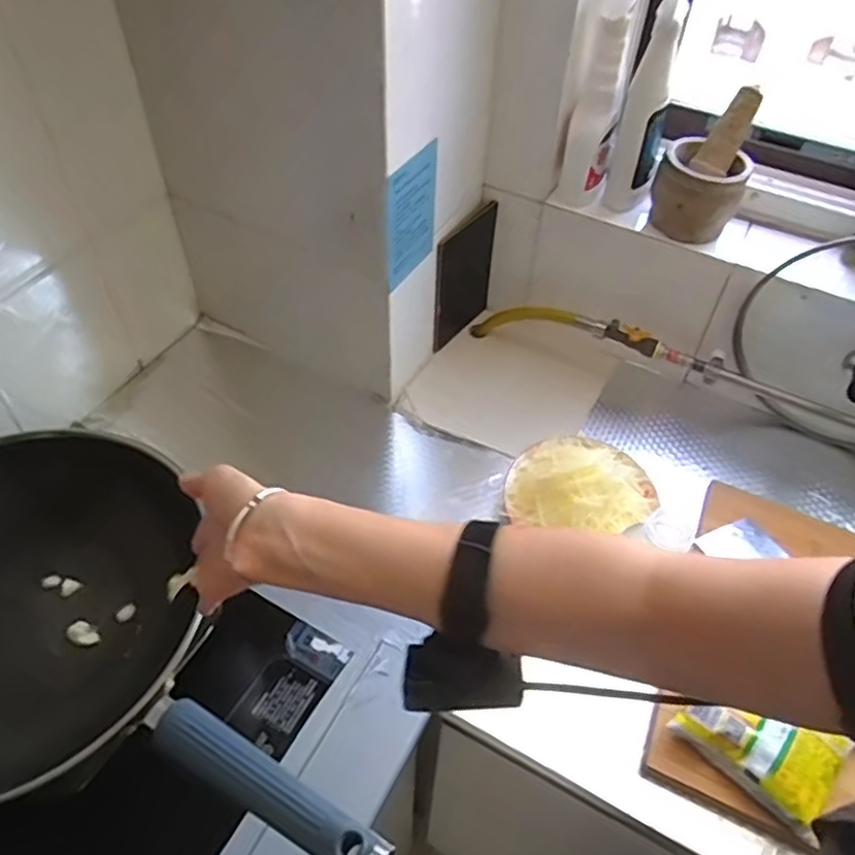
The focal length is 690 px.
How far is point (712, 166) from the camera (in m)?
0.76
